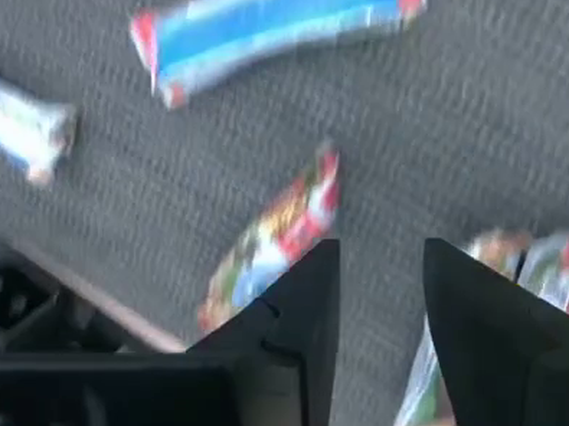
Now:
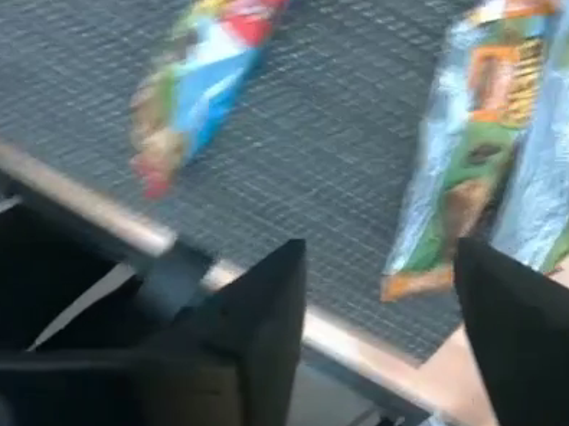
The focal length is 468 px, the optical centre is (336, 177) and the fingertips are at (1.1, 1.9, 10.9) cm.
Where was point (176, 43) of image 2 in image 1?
[243, 251]
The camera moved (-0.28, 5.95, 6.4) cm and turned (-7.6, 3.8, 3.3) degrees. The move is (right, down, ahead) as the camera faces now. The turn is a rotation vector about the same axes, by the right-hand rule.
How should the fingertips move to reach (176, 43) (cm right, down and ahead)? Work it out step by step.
Match in image 1: (243, 251)
Lens distortion: small
Corrected for the turn = (243, 251) rotated by (7.6, -3.8, -3.3) degrees = (214, 195)
Disparity in y = 195 - 43 = 152 px
Pixels from centre = 195 - 177 = 18 px
Depth = (focal length · move down - pixels from centre · move ahead) / disparity = (468 · 5.95 - 18 · 6.4) / 152 = (2784.6 - 115.2) / 152 = 2669.4 / 152 = 17.6 cm
Right of the camera = (x - centre x) · depth / focal length = (176 - 336) · 17.6 / 468 = -6.0 cm
Down from the camera = (y - centre y) · depth / focal length = (43 - 177) · 17.6 / 468 = -5.0 cm
Offset = (right, down, depth) - fingertips = (-6.0, -5.0, 17.6) - (1.1, 1.9, 10.9) = (-7.1, -6.9, 6.7) cm
Between the fingers? no
